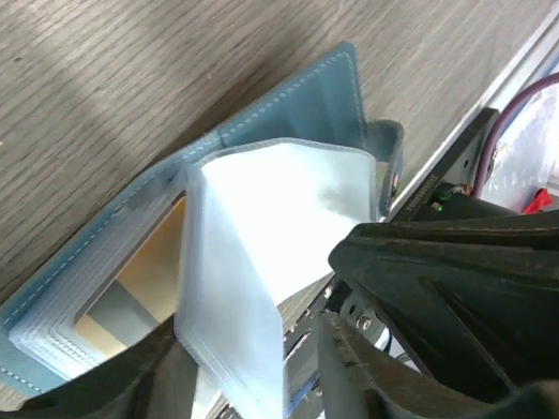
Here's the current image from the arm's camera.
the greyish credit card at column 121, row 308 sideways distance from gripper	0.041 metres to the left
